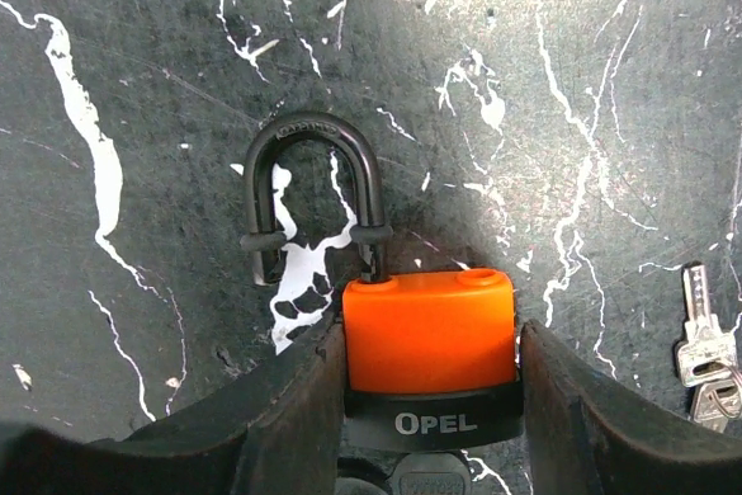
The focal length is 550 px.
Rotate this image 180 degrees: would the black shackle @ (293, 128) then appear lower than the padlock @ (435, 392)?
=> yes
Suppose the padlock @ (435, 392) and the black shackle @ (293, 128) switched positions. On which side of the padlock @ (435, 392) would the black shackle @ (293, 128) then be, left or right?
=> right
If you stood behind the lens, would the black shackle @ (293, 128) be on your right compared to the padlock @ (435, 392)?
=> no
